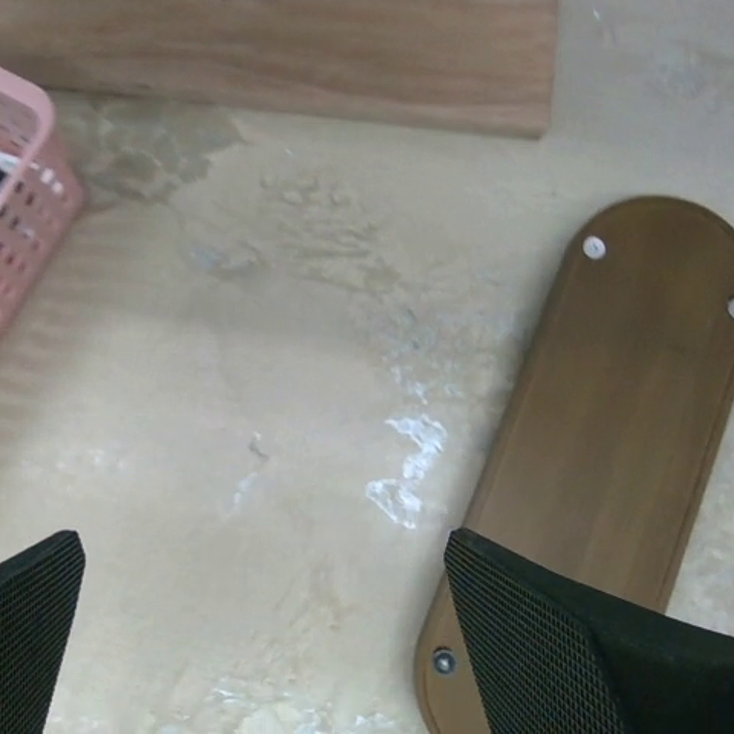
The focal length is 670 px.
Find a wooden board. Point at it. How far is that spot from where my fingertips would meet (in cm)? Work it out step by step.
Where the fingertips would meet: at (264, 539), depth ≈ 14.6 cm
Wooden board: at (589, 493), depth ≈ 32.3 cm
Forward = object depth - fingertip depth = 32.3 - 14.6 = 17.7 cm
Right of the fingertips ≈ 15.6 cm
Down from the fingertips ≈ 2.2 cm
Straight-line distance = sqrt(forward^2 + right^2 + down^2) = sqrt(17.7^2 + 15.6^2 + 2.2^2) = 23.7 cm
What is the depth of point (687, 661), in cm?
6.5
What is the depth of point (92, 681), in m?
0.34
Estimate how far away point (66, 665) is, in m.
0.34
